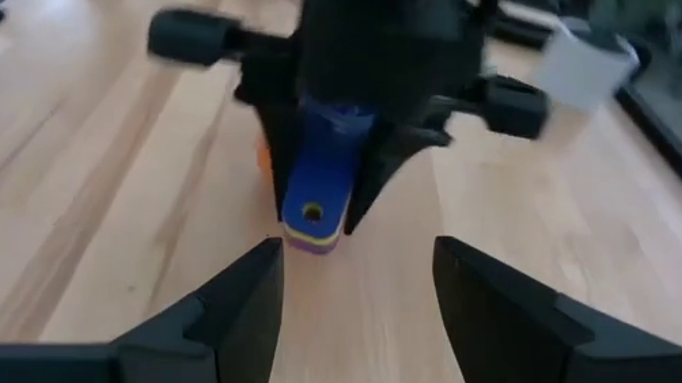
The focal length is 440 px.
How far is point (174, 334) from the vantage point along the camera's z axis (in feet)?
0.196

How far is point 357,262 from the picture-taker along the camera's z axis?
0.293 m

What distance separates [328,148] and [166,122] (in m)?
0.170

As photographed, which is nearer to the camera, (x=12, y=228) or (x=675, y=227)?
(x=12, y=228)

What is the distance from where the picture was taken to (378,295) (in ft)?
0.918

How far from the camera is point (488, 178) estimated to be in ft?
1.304

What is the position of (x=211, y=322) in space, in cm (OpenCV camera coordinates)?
(-1.9, 1.9, 6.4)

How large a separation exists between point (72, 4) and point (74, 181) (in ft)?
0.804

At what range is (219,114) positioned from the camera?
1.166 ft

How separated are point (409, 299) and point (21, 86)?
0.324m

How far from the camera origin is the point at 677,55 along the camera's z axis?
11.464ft

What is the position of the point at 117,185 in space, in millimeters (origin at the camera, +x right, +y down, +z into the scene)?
(-146, -4, 278)

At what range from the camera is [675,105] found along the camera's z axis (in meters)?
2.867

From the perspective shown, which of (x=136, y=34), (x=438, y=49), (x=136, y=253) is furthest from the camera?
(x=136, y=34)

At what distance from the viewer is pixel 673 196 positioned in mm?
464

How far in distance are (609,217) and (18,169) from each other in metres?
0.468

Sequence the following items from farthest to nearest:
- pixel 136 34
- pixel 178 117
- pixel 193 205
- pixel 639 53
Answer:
pixel 639 53, pixel 136 34, pixel 178 117, pixel 193 205

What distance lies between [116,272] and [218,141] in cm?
13.0

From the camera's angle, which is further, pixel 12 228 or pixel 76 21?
pixel 76 21

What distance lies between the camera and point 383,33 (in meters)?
0.139

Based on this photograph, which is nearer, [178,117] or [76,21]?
[178,117]

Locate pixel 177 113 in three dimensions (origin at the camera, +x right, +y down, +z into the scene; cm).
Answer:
(-13.1, -6.3, 34.2)

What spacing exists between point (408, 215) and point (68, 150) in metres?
0.246
